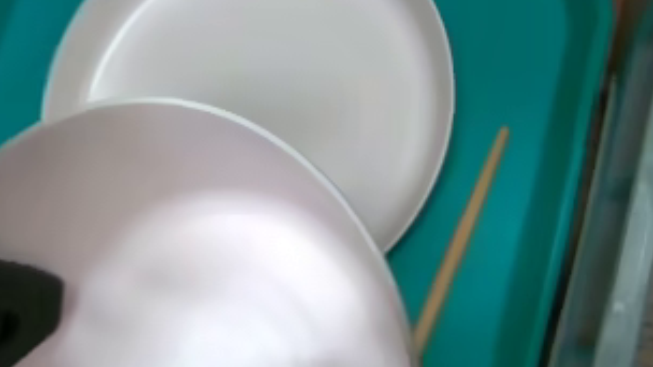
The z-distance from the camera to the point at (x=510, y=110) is 0.293m.
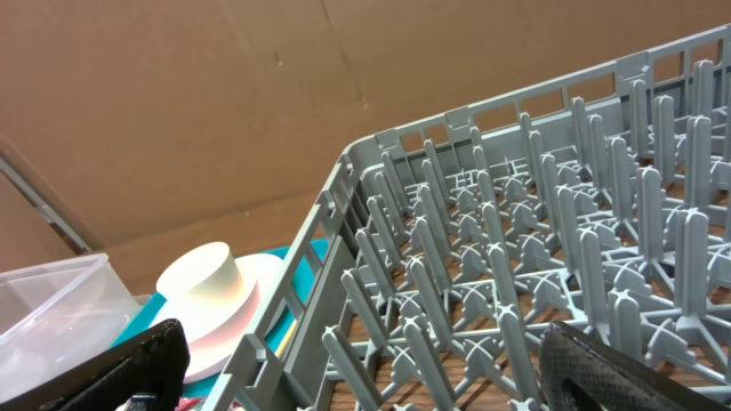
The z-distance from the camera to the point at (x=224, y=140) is 0.683m.
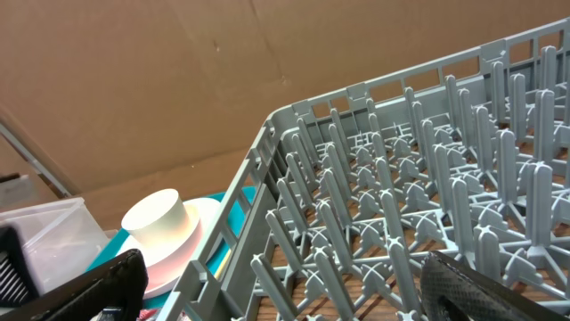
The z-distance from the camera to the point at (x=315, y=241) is 0.309m.
